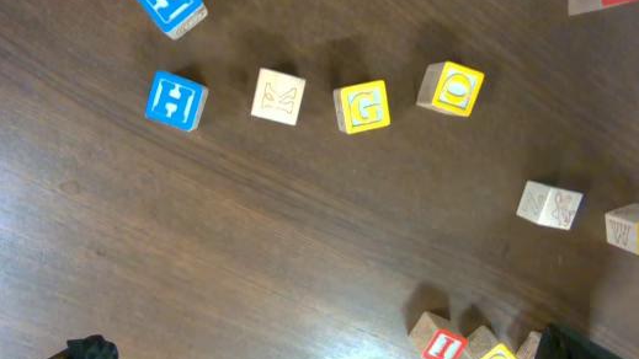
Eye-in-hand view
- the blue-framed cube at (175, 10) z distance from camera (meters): 0.239
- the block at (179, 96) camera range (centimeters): 25.2
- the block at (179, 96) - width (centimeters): 3.3
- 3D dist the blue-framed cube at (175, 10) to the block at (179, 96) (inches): 2.0
